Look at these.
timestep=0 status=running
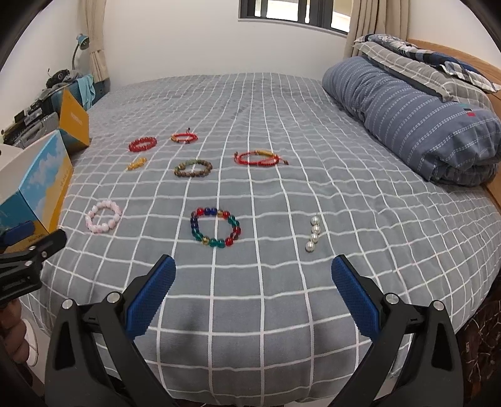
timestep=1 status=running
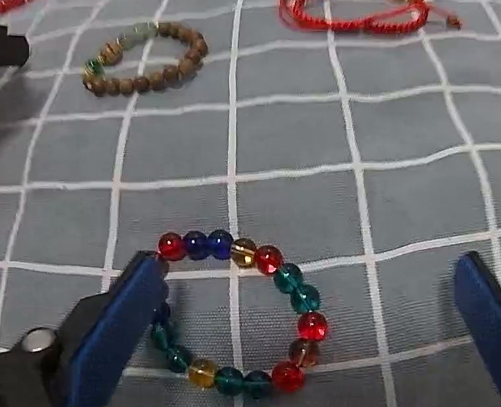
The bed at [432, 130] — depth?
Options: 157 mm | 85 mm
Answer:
157 mm
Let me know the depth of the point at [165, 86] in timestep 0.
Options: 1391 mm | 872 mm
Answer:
872 mm
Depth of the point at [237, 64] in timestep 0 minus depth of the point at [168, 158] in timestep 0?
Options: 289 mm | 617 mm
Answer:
617 mm
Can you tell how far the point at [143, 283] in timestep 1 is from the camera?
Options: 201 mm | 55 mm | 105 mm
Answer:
105 mm
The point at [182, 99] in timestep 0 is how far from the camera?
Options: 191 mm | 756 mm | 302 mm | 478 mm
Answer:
756 mm
